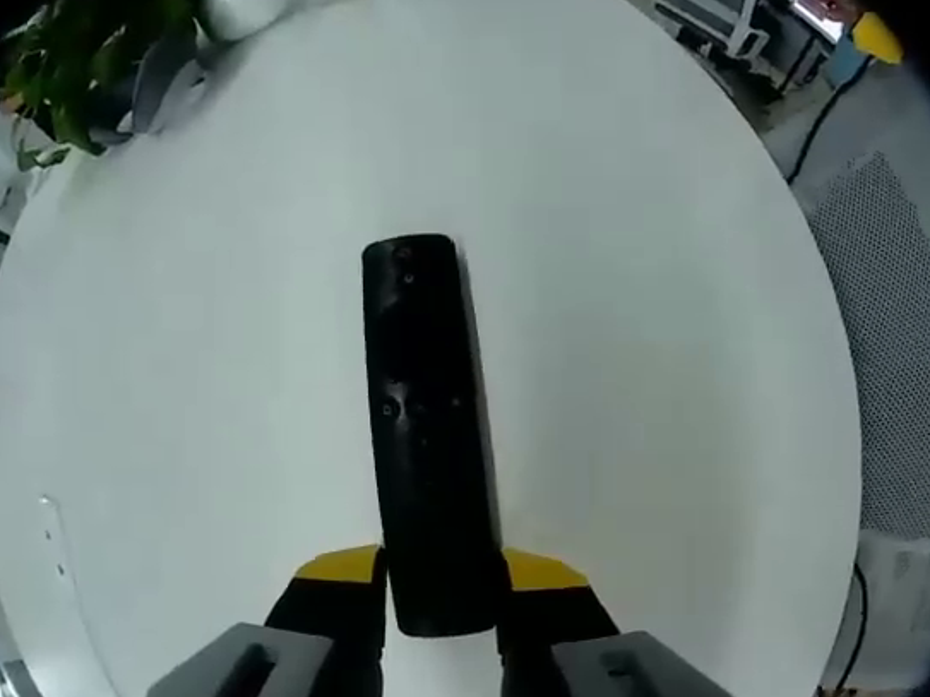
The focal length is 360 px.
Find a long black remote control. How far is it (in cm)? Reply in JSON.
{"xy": [446, 564], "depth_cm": 10.3}
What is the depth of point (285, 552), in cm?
12.9
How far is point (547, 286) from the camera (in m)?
0.142
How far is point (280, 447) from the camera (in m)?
0.138
